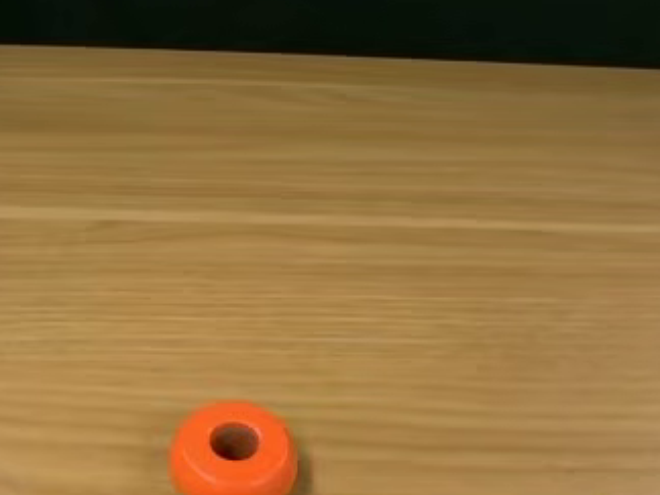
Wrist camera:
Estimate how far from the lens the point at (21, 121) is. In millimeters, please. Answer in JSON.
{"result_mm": 477}

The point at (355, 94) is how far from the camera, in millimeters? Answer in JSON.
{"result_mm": 565}

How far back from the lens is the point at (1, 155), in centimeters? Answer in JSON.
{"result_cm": 43.9}

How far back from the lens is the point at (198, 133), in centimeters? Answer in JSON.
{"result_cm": 49.2}

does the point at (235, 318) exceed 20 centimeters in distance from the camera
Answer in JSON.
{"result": true}

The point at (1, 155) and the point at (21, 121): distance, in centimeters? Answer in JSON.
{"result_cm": 4.7}

